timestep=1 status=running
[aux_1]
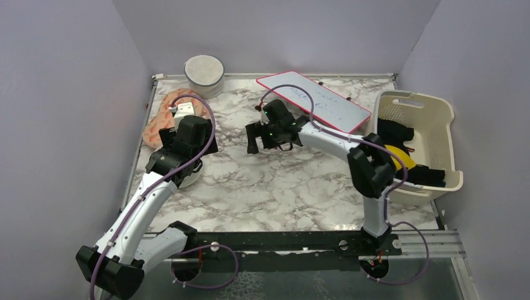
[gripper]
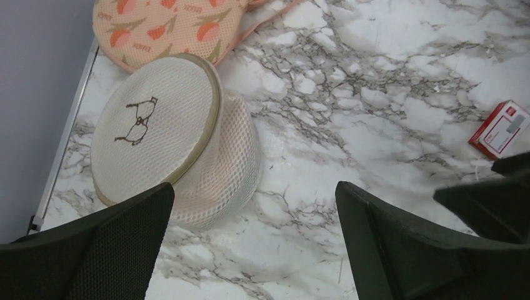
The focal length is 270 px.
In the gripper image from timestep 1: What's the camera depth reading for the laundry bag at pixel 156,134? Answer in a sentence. From the lens, the laundry bag at pixel 156,134 is about 9.7 in away.
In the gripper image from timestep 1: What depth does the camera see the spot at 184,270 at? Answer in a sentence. From the lens, the spot at 184,270 is about 13.6 in away.
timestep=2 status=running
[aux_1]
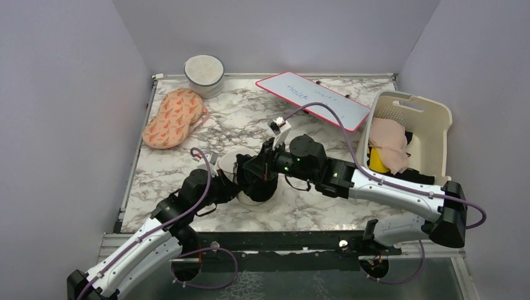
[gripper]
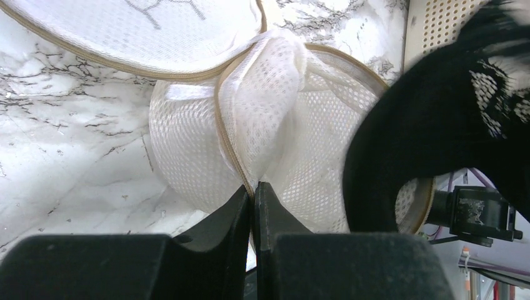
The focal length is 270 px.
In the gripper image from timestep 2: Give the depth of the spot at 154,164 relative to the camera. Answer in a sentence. In camera coordinates, the spot at 154,164 has a depth of 8.4 in.
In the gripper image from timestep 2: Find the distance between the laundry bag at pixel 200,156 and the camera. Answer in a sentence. The camera is separated from the laundry bag at pixel 200,156 by 6.4 in.
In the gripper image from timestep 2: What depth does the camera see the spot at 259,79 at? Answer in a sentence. The spot at 259,79 has a depth from the camera of 5.3 in.
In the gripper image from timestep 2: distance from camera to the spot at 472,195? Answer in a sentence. The spot at 472,195 has a depth from the camera of 16.3 in.
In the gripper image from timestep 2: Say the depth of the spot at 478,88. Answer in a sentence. From the lens, the spot at 478,88 is about 4.0 in away.
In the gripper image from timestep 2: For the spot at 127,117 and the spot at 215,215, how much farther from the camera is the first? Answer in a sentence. From the camera, the spot at 127,117 is more distant than the spot at 215,215 by 4.2 in.
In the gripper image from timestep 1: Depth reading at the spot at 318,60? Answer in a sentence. The range from the camera to the spot at 318,60 is 14.3 in.
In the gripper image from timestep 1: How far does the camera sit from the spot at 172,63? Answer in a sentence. Looking through the camera, the spot at 172,63 is about 11.0 in away.
